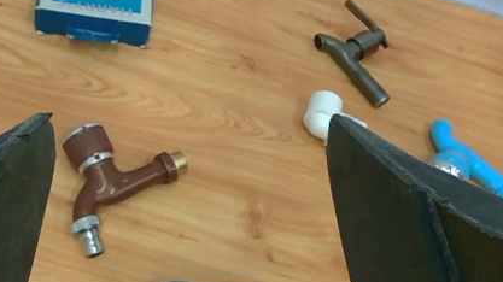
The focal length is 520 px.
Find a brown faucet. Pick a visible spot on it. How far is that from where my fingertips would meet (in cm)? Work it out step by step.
Where the fingertips would meet: pixel (190, 125), depth ≈ 14.9 cm
Brown faucet: pixel (112, 184), depth ≈ 42.0 cm
Ahead = object depth - fingertip depth = 42.0 - 14.9 = 27.1 cm
Right of the fingertips ≈ -6.5 cm
Down from the fingertips ≈ 8.0 cm
Distance = sqrt(ahead^2 + right^2 + down^2) = sqrt(27.1^2 + (-6.5)^2 + 8.0^2) = 29.0 cm
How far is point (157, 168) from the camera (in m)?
0.439
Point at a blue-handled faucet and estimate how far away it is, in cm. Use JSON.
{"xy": [457, 160], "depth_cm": 50.6}
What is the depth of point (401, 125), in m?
0.561
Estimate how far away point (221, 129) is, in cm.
50.7
